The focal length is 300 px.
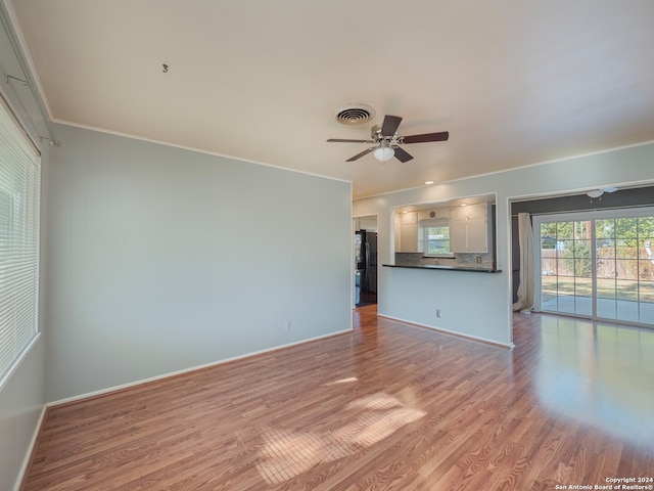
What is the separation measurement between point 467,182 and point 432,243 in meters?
2.21

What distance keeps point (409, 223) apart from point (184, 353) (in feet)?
17.2

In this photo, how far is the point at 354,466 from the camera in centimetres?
187

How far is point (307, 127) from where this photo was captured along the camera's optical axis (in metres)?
2.69

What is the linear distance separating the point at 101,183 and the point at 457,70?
310 centimetres

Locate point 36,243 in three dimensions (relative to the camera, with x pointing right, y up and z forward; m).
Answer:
(-2.04, 0.01, 2.08)

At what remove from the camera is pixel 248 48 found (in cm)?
165

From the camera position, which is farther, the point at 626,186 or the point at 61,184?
the point at 626,186

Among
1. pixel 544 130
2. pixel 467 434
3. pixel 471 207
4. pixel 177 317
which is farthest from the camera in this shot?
pixel 471 207

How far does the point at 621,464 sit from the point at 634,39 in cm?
250

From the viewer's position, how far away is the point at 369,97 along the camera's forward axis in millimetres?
2146

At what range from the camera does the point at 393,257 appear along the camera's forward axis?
224 inches

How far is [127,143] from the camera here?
2.90m

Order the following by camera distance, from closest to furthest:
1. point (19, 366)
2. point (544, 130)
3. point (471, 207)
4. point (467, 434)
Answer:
point (19, 366) → point (467, 434) → point (544, 130) → point (471, 207)

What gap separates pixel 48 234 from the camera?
2.49m

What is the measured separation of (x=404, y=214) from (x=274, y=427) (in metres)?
5.53

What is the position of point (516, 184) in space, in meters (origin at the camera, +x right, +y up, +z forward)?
(2.56, 0.82, 4.01)

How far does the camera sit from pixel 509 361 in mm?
3604

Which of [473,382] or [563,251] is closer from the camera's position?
[473,382]

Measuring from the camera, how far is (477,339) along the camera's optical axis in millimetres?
4438

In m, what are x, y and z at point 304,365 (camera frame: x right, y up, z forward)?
(-0.27, -1.40, 3.47)

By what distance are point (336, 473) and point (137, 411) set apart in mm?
1785

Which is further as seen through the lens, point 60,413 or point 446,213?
point 446,213
